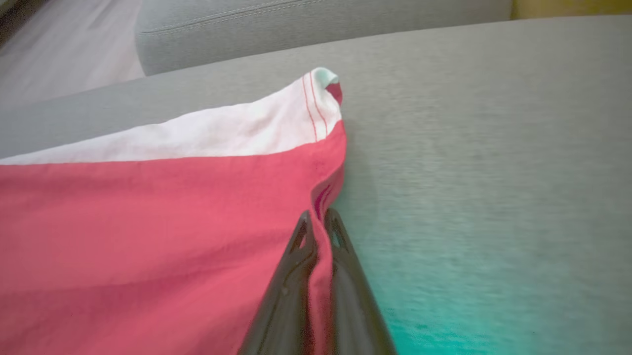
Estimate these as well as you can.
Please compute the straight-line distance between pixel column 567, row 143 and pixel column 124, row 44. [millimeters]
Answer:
About 1515 millimeters.
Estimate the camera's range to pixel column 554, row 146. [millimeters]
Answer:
I'd say 99 millimeters.
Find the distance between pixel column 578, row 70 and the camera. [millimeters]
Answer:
I'd estimate 121 millimeters.
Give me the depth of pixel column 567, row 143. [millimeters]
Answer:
It's roughly 99 millimeters from the lens.
